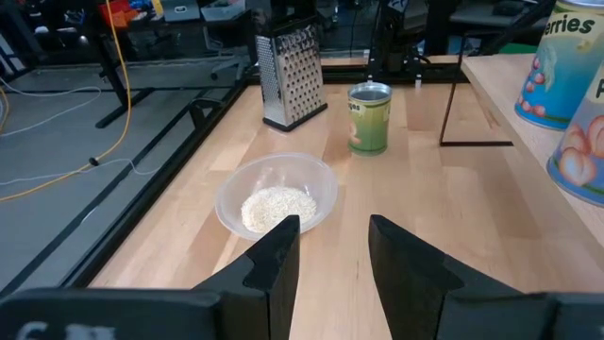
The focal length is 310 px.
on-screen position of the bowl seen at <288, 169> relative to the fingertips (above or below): above
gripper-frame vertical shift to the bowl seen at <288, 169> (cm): down by 9.4
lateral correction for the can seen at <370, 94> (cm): right by 9.2
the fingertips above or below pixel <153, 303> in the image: above
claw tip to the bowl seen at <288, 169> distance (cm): 34.6
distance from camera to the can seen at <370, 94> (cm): 48.4
